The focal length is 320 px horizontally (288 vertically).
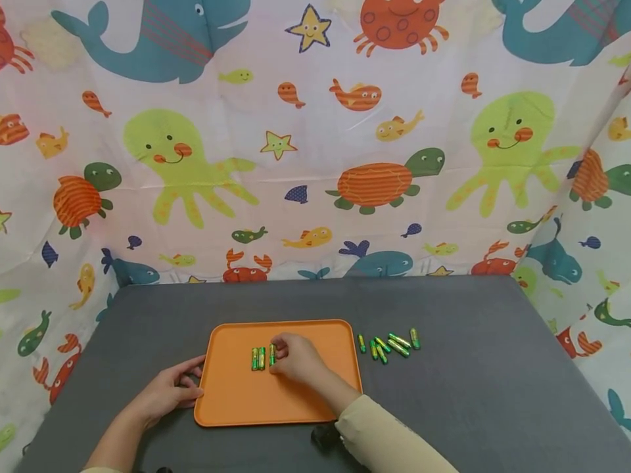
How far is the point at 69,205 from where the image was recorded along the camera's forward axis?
634 millimetres

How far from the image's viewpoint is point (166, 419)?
1.869 ft

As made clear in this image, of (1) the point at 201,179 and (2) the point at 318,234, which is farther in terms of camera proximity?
(2) the point at 318,234

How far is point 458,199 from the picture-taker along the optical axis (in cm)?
67.4

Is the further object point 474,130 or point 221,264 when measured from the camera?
point 221,264

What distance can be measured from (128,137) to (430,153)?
0.55 meters

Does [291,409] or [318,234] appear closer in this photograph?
[291,409]

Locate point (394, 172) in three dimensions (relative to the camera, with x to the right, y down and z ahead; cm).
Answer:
(15.4, -13.9, 62.7)

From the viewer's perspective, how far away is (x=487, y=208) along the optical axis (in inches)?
26.76

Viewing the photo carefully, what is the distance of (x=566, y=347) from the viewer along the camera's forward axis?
665 mm

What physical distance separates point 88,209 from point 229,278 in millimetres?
360

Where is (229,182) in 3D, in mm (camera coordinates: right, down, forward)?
(-173, -119, 635)

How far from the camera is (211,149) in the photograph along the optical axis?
1.923 ft

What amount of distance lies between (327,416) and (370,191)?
46.9 cm

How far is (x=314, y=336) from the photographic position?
0.68 metres

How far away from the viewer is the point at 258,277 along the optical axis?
0.82m

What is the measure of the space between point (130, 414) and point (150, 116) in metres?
0.54

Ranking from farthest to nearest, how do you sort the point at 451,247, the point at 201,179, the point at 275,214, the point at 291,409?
the point at 451,247 > the point at 275,214 > the point at 201,179 > the point at 291,409

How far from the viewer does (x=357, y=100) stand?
1.733 ft

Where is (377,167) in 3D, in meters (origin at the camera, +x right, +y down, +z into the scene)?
(0.119, -0.147, 0.618)

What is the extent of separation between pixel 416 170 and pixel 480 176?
13.4 centimetres

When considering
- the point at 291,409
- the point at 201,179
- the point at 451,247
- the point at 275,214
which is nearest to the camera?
the point at 291,409

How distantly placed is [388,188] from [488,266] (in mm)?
384
